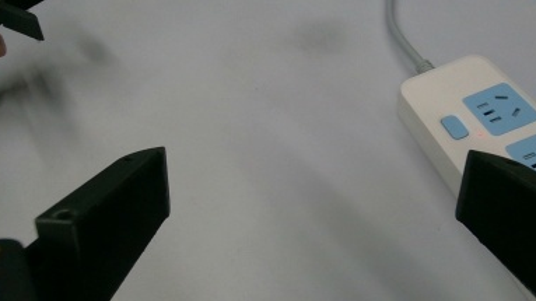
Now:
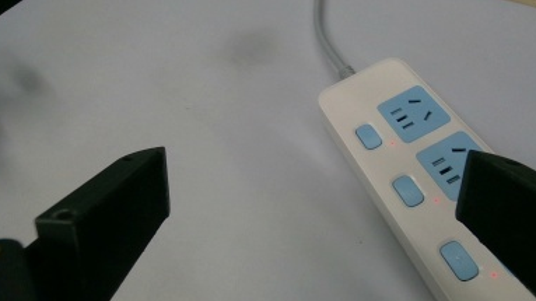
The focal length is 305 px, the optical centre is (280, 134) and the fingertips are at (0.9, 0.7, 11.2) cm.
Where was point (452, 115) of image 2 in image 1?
out of view
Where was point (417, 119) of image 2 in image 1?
[505, 114]
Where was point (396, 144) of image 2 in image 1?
[484, 136]
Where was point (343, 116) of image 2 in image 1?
[427, 106]
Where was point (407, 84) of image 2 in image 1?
[493, 81]
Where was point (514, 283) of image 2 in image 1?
out of view
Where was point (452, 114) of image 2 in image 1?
out of view
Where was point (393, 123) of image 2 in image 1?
[480, 117]
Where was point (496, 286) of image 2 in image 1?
out of view
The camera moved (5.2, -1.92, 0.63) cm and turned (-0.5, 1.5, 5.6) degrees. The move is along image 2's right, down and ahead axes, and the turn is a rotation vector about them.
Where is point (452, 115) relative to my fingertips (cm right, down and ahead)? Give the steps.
In image 1: out of view, so can't triangulate
Depth by eye: about 19.1 cm
Right of the camera = (x - centre x) * depth / focal length = (452 - 280) * 19.1 / 305 = 10.8 cm
Down from the camera = (y - centre y) * depth / focal length = (115 - 134) * 19.1 / 305 = -1.2 cm
Offset = (right, down, depth) - fingertips = (10.8, -1.2, 19.1) - (0.9, 0.7, 11.2) = (9.9, -1.9, 7.9) cm
If I closed now, would that point be between the fingertips? no
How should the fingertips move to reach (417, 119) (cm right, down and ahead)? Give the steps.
In image 1: (505, 114)
Lens distortion: small
Corrected for the turn = (505, 114) rotated by (0.5, -1.5, -5.6) degrees = (490, 91)
Shift in x = 490 - 417 = 73 px
Pixels from centre = 490 - 280 = 210 px
Depth = (focal length * move right - pixels from centre * move ahead) / shift = (305 * 5.2 - 210 * 0.63) / 73 = (1586 - 132.3) / 73 = 1453.7 / 73 = 19.9 cm
Right of the camera = (x - centre x) * depth / focal length = (417 - 280) * 19.9 / 305 = 8.9 cm
Down from the camera = (y - centre y) * depth / focal length = (119 - 134) * 19.9 / 305 = -1.0 cm
Offset = (right, down, depth) - fingertips = (8.9, -1.0, 19.9) - (0.9, 0.7, 11.2) = (8.0, -1.7, 8.7) cm
If I closed now, would that point be between the fingertips? no
